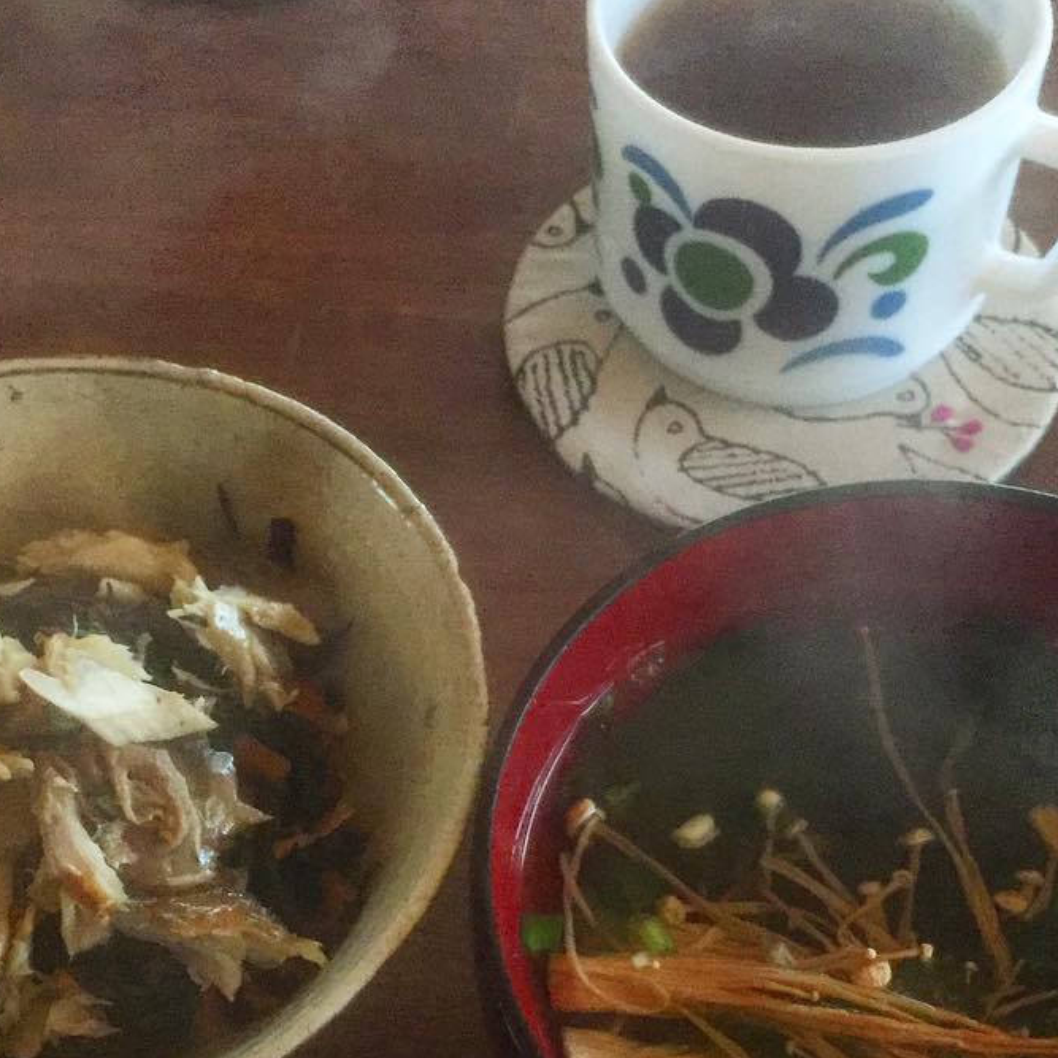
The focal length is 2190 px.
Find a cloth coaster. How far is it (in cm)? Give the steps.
Location: (743, 440)
Endpoints: (517, 378), (1050, 419)
Span in pixels = √((1050 - 517)² + (419 - 378)²) = 535 px
Real span ≈ 10.2 cm
Depth = focal length · real span / span in pixels = 2190 · 10.2 / 535 = 41.8 cm
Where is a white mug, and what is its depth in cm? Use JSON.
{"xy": [830, 216], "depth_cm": 37.5}
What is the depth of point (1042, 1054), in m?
0.329
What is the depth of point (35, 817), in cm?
34.3
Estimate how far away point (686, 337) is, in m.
0.411
